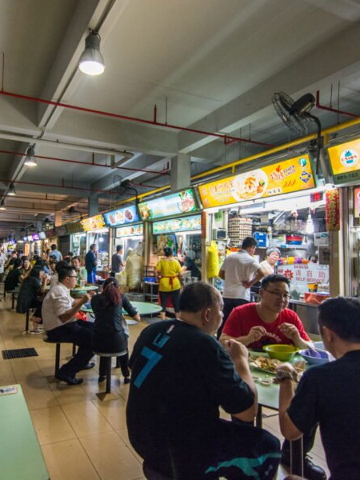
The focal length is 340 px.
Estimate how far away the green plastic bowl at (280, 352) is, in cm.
242.6
